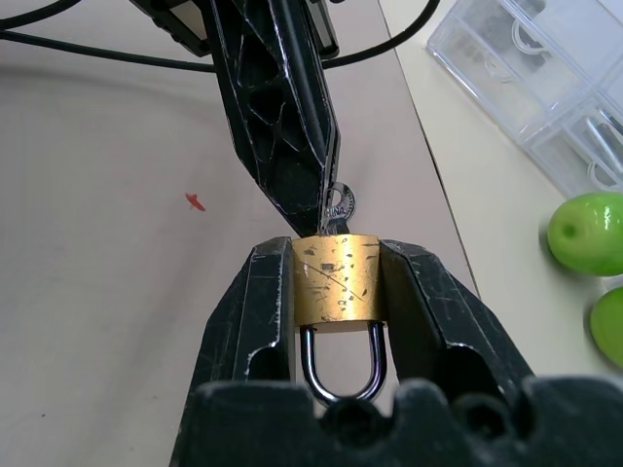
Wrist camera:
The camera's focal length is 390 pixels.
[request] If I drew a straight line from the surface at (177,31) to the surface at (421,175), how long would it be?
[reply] That's roughly 26.1cm.
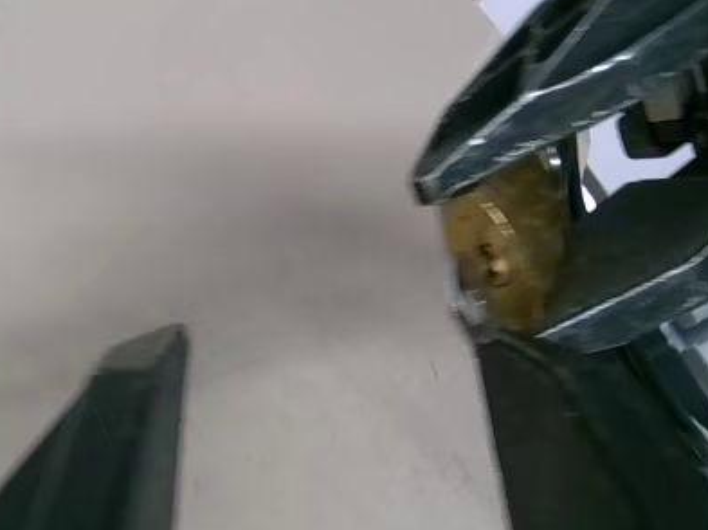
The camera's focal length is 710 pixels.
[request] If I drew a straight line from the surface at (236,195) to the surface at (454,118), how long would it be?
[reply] That's roughly 19.3cm.
